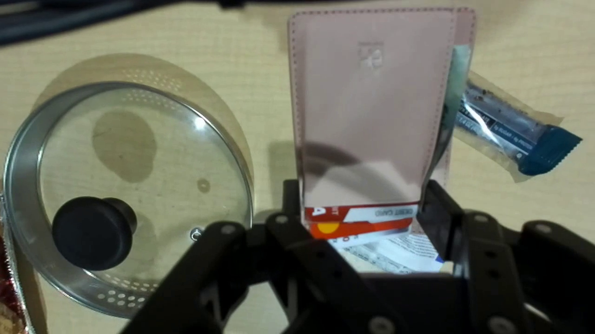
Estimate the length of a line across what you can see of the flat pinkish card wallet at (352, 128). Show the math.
Physical size ≈ 7.0 cm
Edge pixels: (294, 130), (453, 125)
Size in pixels = √((453 − 294)² + (130 − 125)²) = 159 px
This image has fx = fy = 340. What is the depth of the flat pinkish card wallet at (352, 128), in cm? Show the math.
Distance from the camera = focal length × physical size ÷ size in pixels = 340 × 7.0 ÷ 159 = 15.0 cm
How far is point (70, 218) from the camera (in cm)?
22.6
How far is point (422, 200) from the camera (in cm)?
16.2
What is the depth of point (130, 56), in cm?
28.2
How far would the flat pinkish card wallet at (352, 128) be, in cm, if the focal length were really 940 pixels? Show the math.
Distance from the camera = focal length × physical size ÷ size in pixels = 940 × 7.0 ÷ 159 = 41.4 cm
